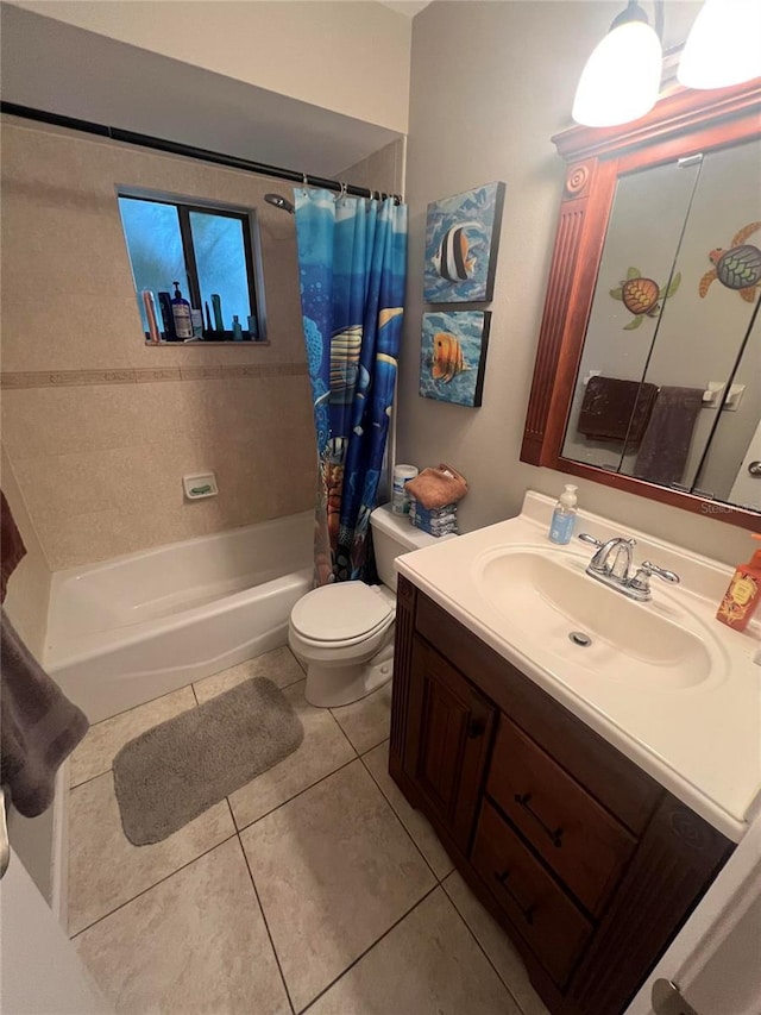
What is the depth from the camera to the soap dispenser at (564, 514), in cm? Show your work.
Edges: (569, 484), (558, 545)
True size parallel to the image plane ≈ 17.1 cm
Size in the image = sqrt((569 - 558)^2 + (545 - 484)^2) = 62 px
Focal length ≈ 400 px
Depth = focal length * true size / size in the image = 400 * 17.1 / 62 = 110.3 cm
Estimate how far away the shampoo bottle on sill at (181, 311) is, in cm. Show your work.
Edges: (176, 281), (184, 341)
True size parallel to the image plane ≈ 28.0 cm
Size in the image = sqrt((184 - 176)^2 + (341 - 281)^2) = 61 px
Depth = focal length * true size / size in the image = 400 * 28.0 / 61 = 183.6 cm
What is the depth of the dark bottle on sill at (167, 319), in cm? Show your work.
Edges: (163, 291), (170, 341)
True size parallel to the image plane ≈ 23.1 cm
Size in the image = sqrt((170 - 163)^2 + (341 - 291)^2) = 50 px
Depth = focal length * true size / size in the image = 400 * 23.1 / 50 = 184.8 cm
